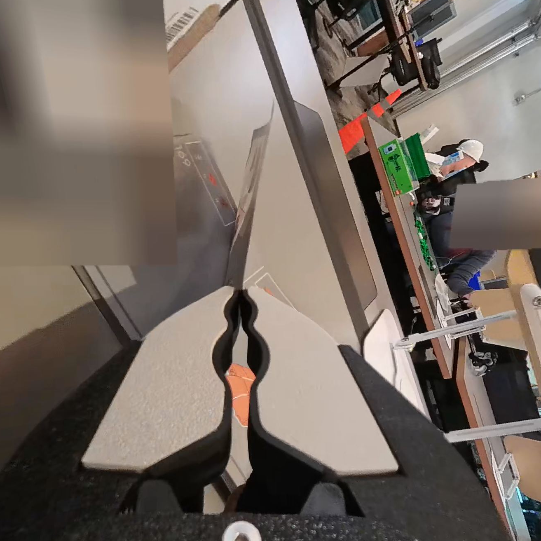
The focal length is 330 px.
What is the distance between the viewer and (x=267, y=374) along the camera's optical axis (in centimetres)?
8.3

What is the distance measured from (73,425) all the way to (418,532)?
0.069 metres

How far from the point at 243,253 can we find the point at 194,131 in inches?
4.71

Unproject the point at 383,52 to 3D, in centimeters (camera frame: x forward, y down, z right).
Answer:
(345.0, -196.5, 100.4)

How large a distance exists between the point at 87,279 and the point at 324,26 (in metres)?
5.580

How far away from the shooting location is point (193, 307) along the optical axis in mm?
109

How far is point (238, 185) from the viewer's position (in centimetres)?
25.4

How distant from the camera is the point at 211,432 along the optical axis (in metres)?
0.066

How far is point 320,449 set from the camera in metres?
0.065

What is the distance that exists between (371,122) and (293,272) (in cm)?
147.8

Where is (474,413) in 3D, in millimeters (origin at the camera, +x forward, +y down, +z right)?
(1499, 650, 896)

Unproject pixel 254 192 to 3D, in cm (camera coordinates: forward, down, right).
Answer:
(18.2, -3.9, -1.0)

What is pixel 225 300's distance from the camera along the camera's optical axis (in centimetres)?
11.4

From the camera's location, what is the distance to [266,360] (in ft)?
0.289

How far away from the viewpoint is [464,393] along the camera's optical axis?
4.923 feet

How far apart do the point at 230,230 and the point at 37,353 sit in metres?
0.138

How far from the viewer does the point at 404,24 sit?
3808mm
